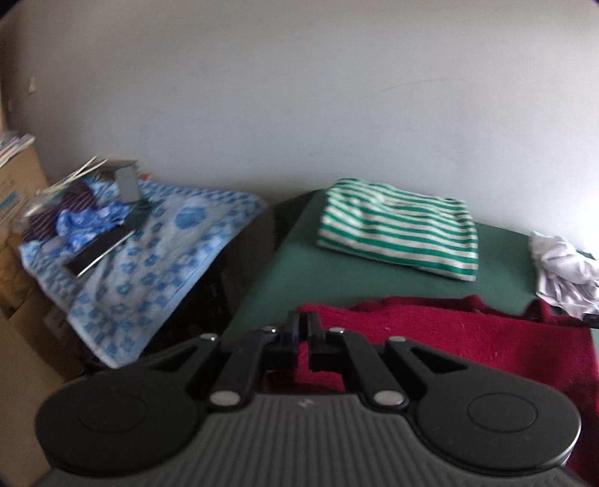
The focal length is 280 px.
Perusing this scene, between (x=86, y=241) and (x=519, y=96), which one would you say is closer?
(x=519, y=96)

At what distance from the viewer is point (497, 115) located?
0.410m

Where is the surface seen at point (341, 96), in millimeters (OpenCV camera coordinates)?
(65, -310, 495)

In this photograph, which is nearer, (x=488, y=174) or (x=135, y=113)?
(x=488, y=174)

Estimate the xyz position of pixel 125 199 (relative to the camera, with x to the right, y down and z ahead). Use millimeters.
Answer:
(-410, -119, 523)

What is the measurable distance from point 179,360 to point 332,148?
55.9cm

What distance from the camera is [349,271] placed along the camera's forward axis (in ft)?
1.351

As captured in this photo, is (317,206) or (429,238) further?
(317,206)

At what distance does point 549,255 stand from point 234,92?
28.73 inches

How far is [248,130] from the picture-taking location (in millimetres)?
594

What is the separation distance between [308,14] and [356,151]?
309 mm

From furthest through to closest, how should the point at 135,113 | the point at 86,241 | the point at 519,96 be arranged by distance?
1. the point at 135,113
2. the point at 86,241
3. the point at 519,96

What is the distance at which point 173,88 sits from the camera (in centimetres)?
56.6

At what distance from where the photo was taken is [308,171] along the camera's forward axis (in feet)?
2.010

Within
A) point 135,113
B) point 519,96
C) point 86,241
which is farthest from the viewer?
point 135,113

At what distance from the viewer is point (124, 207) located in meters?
0.545

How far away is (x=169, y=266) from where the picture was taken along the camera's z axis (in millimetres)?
430

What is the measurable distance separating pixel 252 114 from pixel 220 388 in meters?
0.619

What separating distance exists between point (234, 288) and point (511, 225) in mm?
757

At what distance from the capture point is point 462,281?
1.307 ft

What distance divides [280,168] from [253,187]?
0.315 feet

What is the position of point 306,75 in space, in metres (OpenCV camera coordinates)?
(-0.006, -0.356, 0.485)

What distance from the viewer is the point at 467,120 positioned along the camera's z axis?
0.442 meters
